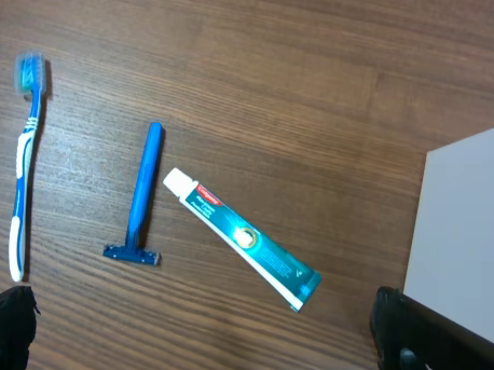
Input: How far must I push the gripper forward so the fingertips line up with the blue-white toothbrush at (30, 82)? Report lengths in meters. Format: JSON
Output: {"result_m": 0.23}
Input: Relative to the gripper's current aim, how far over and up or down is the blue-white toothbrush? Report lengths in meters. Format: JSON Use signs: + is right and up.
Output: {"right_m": -0.15, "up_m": 0.02}
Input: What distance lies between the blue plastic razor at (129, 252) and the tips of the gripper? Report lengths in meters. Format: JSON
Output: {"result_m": 0.18}
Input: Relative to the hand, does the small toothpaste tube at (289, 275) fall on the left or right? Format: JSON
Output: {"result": "right"}
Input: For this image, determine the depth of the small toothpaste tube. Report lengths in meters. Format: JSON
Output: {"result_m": 0.27}
